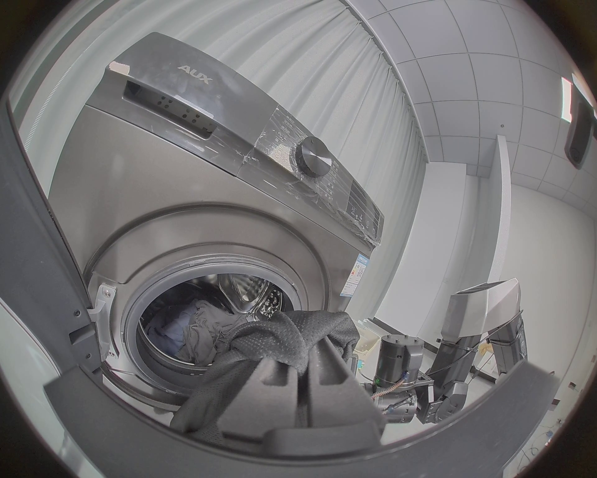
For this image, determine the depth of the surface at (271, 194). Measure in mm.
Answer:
206 millimeters
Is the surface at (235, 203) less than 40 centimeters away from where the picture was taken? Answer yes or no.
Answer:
Yes
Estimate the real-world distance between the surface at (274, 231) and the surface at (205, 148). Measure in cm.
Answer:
14.0 centimeters
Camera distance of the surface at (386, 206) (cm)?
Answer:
150.3 centimeters
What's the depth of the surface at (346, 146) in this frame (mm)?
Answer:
1007 millimeters
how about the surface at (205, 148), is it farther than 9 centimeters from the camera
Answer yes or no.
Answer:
Yes
